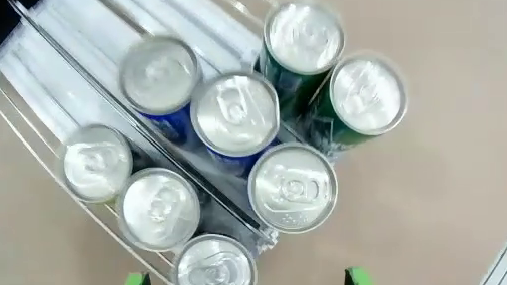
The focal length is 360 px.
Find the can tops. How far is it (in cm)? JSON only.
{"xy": [234, 112], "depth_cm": 20.9}
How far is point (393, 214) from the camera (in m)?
0.35
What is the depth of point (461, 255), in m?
0.35
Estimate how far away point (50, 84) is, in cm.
34.7
